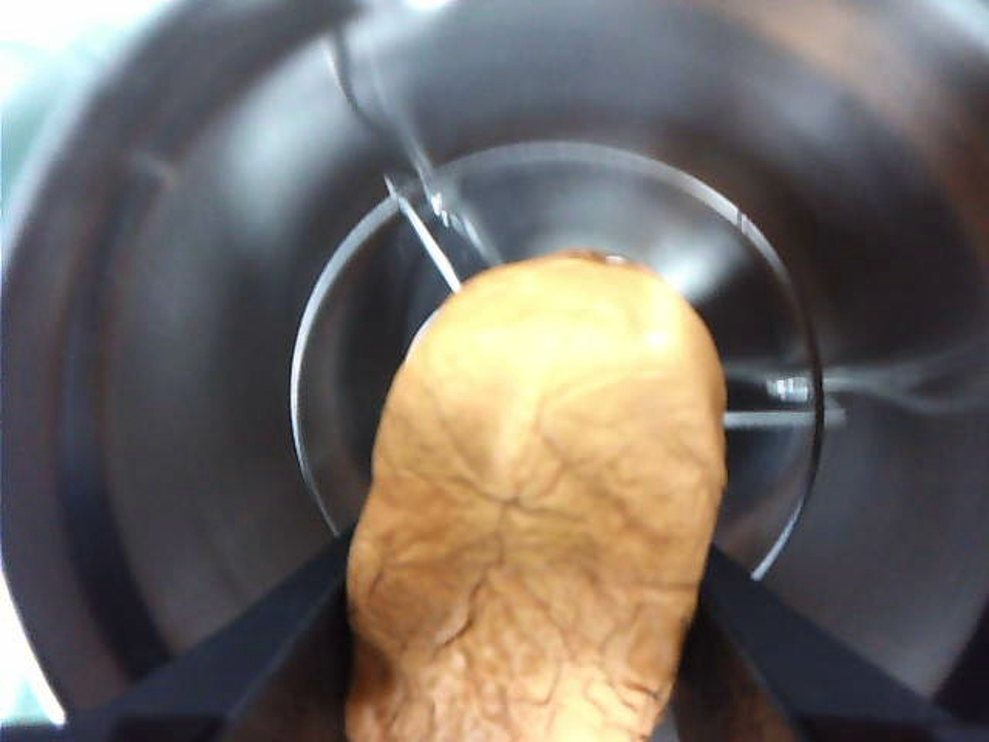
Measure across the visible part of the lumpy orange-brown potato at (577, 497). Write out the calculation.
Real span ≈ 4.3 cm
Endpoints: (367, 497), (720, 497)
Apparent span = 720 − 367 = 353 px
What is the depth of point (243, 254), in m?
0.118
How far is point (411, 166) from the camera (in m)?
0.141
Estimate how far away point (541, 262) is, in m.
0.085
